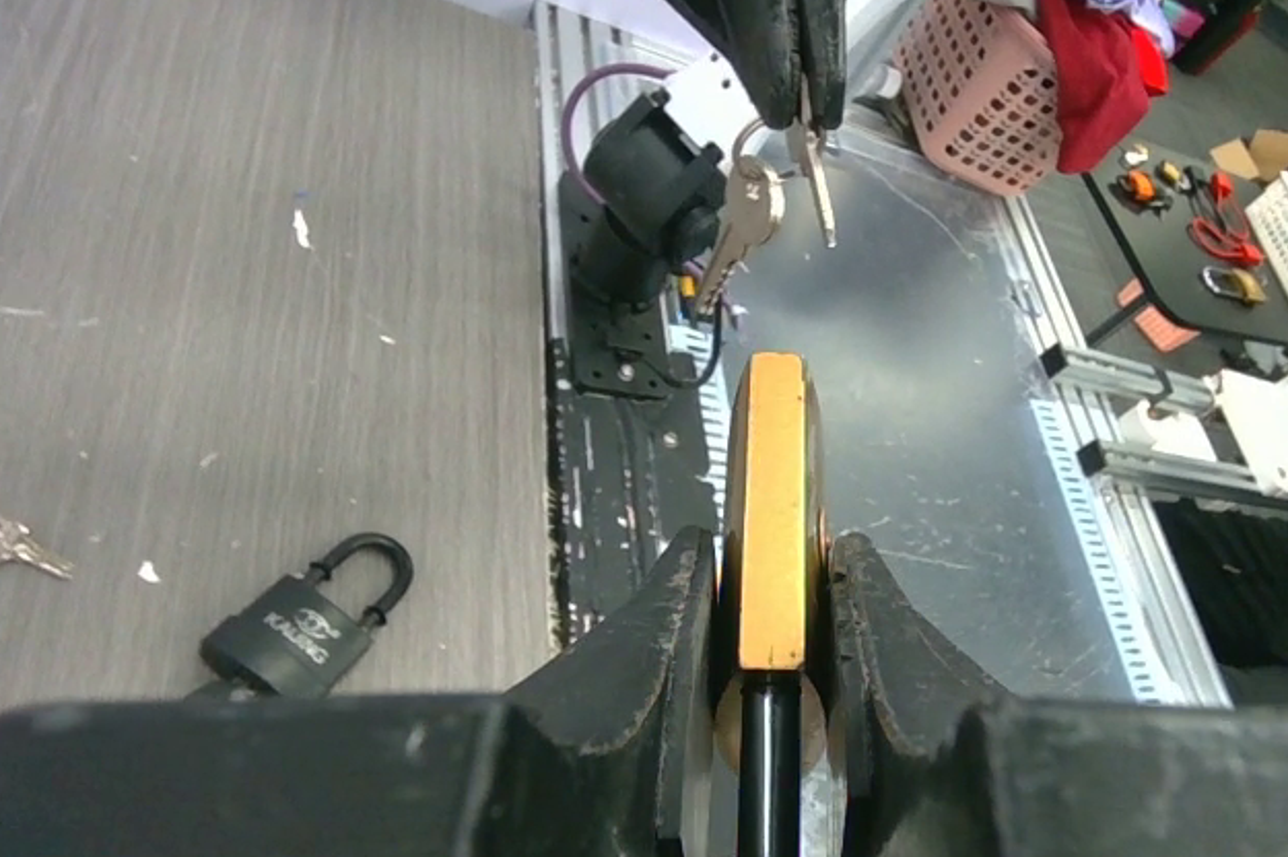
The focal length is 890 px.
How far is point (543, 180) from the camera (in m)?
0.671
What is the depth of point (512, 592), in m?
0.496
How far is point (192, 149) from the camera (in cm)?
53.3
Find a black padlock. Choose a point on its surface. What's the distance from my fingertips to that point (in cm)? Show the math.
Where the fingertips would meet: at (761, 555), depth ≈ 14.9 cm
Black padlock: at (283, 649), depth ≈ 39.7 cm
Forward = object depth - fingertip depth = 39.7 - 14.9 = 24.8 cm
Right of the fingertips ≈ -21.9 cm
Down from the fingertips ≈ 7.3 cm
Straight-line distance = sqrt(forward^2 + right^2 + down^2) = sqrt(24.8^2 + (-21.9)^2 + 7.3^2) = 33.9 cm
